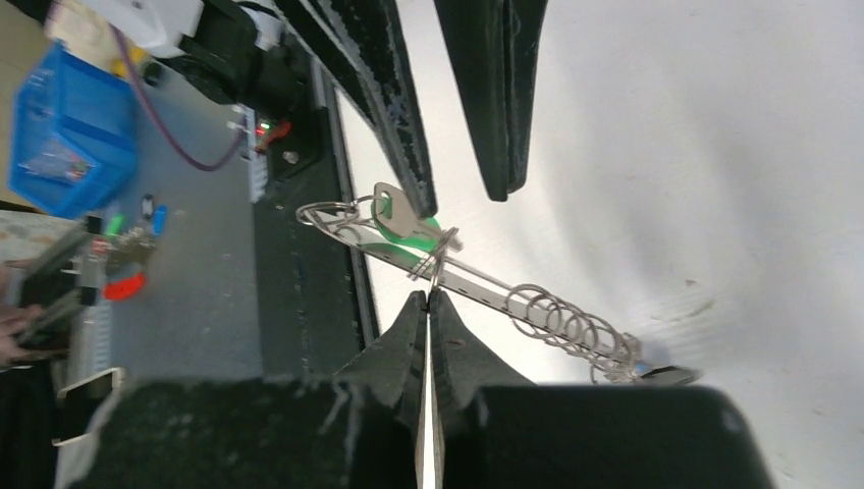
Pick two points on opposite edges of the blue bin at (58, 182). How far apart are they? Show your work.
Physical size ≈ 24.4 cm
Edge pixels: (34, 202), (110, 74)
Apparent size = √((110 − 34)² + (202 − 74)²) = 149 px
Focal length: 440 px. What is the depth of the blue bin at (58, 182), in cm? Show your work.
Distance = focal length × physical size / apparent size = 440 × 24.4 / 149 = 72.1 cm
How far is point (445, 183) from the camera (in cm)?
37.6
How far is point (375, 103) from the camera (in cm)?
9.7
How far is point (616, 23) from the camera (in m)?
0.325
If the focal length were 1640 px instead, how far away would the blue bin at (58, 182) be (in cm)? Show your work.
Distance = focal length × physical size / apparent size = 1640 × 24.4 / 149 = 268.6 cm
